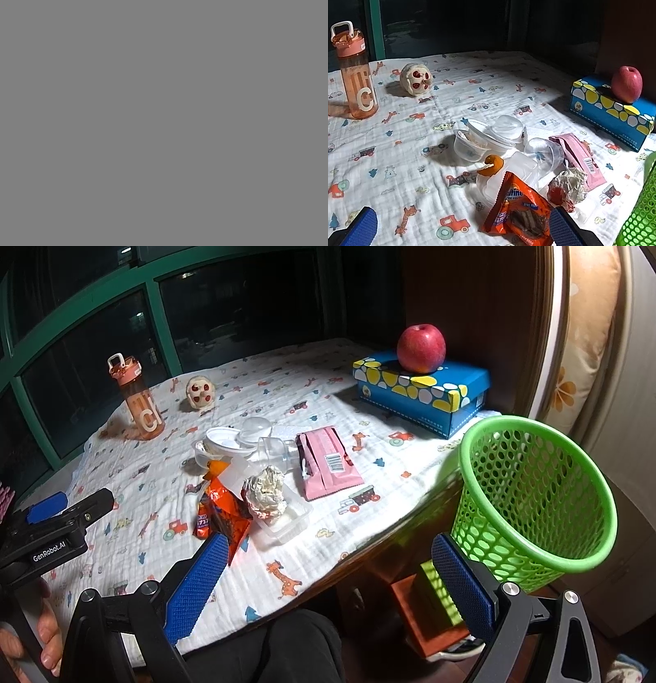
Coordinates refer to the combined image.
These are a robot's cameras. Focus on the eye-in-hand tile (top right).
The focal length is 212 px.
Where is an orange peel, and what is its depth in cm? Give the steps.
Position in the image: (491, 164)
Opposite edges: (485, 176), (498, 156)
Size in the image = sqrt((498 - 485)^2 + (176 - 156)^2) = 24 px
Actual size ≈ 3.6 cm
Depth = focal length * actual size / size in the image = 212 * 3.6 / 24 = 31.8 cm
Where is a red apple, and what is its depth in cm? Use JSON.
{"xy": [626, 83], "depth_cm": 33.9}
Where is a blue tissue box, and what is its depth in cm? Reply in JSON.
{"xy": [612, 110], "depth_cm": 38.2}
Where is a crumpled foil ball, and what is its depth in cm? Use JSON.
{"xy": [569, 183], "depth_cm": 23.7}
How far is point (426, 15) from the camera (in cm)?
63.4
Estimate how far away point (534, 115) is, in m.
0.478
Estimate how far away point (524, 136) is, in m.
0.389
